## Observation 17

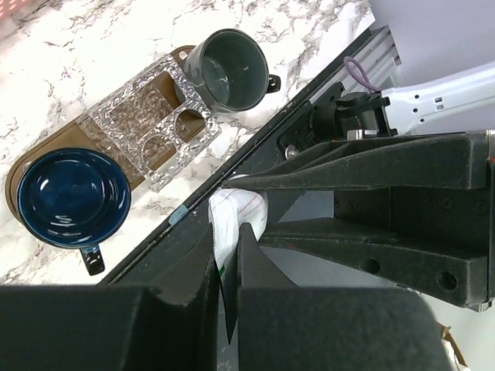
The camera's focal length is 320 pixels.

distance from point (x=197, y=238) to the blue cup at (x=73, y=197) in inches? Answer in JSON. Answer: {"estimate_in": 7.2}
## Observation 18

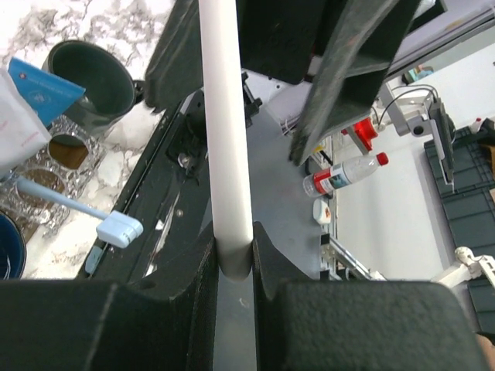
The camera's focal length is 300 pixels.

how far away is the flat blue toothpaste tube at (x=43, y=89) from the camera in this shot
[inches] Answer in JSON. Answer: {"estimate_in": 8.6}
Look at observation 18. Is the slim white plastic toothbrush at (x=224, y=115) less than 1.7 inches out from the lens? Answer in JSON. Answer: {"estimate": false}
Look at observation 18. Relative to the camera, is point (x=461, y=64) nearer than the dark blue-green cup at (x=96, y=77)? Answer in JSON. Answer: {"estimate": false}
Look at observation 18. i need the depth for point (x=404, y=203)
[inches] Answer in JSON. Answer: {"estimate_in": 95.4}
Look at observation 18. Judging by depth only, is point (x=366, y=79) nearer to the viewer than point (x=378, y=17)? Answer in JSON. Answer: {"estimate": false}
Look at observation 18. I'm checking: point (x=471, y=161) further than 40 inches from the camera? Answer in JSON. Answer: {"estimate": true}
